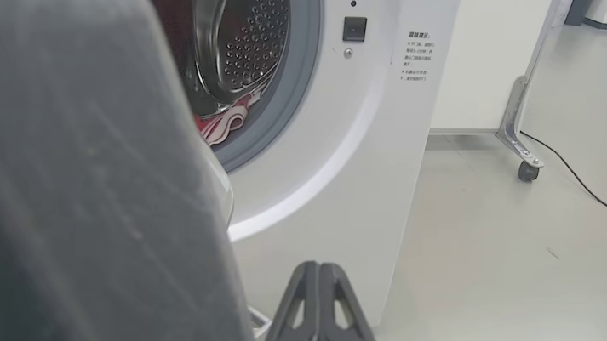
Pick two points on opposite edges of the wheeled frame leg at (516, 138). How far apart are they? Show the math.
Actual size: about 24.0 cm
Opposite edges: (509, 97), (525, 181)
Size in pixels = sqrt((525 - 509)^2 + (181 - 97)^2) = 86 px
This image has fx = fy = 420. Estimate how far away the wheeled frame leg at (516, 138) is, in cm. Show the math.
Depth = focal length * actual size / size in pixels = 420 * 24.0 / 86 = 117.2 cm
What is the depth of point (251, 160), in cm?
45.3
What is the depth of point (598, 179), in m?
1.149
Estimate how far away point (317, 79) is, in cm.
41.3
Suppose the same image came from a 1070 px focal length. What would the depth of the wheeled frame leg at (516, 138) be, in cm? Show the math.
Depth = focal length * actual size / size in pixels = 1070 * 24.0 / 86 = 298.6 cm
